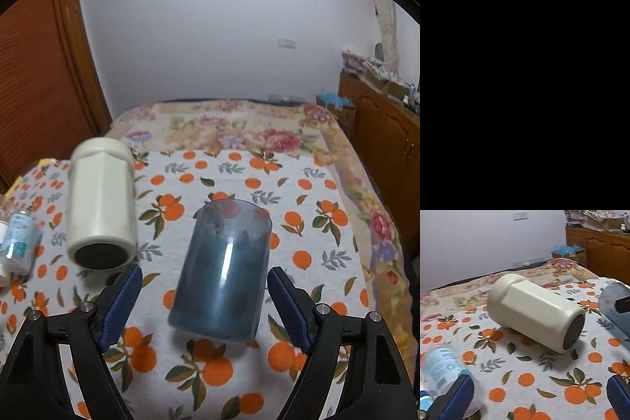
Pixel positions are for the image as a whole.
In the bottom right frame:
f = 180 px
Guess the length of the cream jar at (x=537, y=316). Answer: Taking its longest dimension, the cream jar at (x=537, y=316) measures about 14.9cm.
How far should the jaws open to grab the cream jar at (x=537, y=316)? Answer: The real width of the cream jar at (x=537, y=316) is roughly 7.3cm.
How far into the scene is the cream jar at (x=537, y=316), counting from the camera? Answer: The camera's distance to the cream jar at (x=537, y=316) comes out to 23.5cm.
